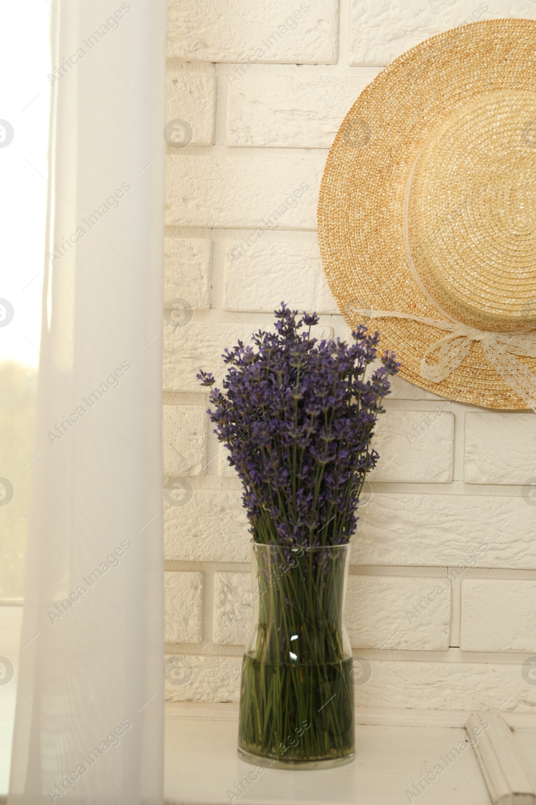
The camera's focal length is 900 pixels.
To fit around the glass vase at (x=297, y=660), the fingers should spread 0.095m.
In real life, the lavender bouquet at (x=300, y=526) is about 0.399m long.
The actual length of the glass vase at (x=297, y=660) is close to 0.196m.
The distance between the lens and the glass vase at (x=297, y=660) is 0.801m.
